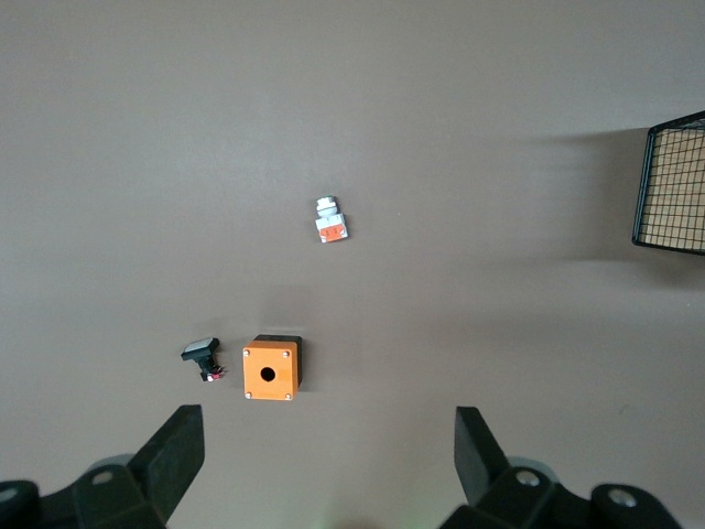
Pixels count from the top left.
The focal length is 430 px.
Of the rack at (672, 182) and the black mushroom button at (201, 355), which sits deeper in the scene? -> the black mushroom button
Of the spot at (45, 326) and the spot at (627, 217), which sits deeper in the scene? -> the spot at (45, 326)
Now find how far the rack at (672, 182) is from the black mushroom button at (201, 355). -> 0.699 metres
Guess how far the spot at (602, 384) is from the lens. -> 0.626 metres
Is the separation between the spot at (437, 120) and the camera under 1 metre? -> yes
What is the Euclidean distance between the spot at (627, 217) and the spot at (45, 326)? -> 0.913 metres
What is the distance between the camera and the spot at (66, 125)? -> 0.644 metres
